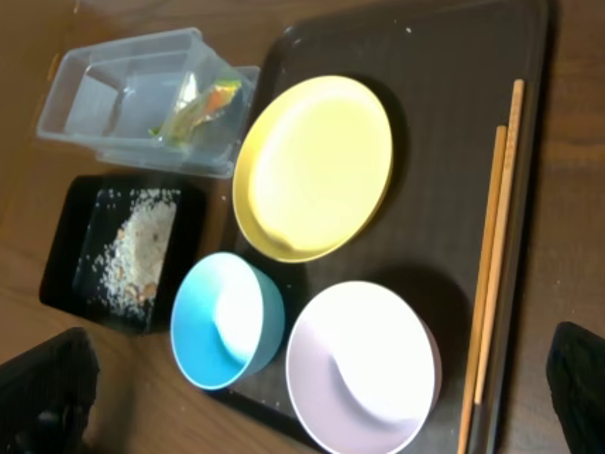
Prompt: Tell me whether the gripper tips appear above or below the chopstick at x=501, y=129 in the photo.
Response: below

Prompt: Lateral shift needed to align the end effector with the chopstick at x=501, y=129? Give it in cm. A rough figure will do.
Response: right 14 cm

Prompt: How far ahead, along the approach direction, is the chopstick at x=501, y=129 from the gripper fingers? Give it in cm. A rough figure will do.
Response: about 27 cm

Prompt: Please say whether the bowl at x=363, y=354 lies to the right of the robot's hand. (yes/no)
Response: yes

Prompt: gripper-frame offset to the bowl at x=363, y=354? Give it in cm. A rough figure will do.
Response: right 4 cm / down 19 cm / forward 20 cm

